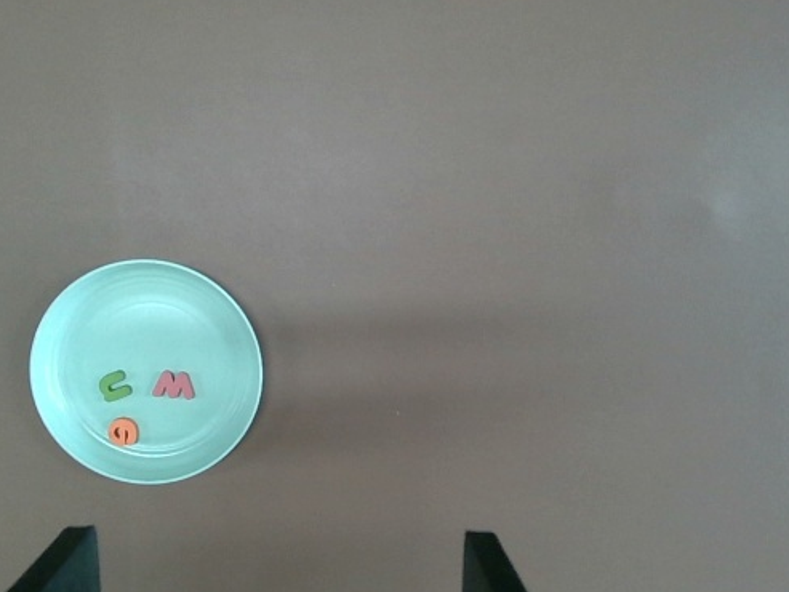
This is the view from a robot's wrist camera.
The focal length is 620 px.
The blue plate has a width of 197 mm.
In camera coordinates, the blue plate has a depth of 553 mm.
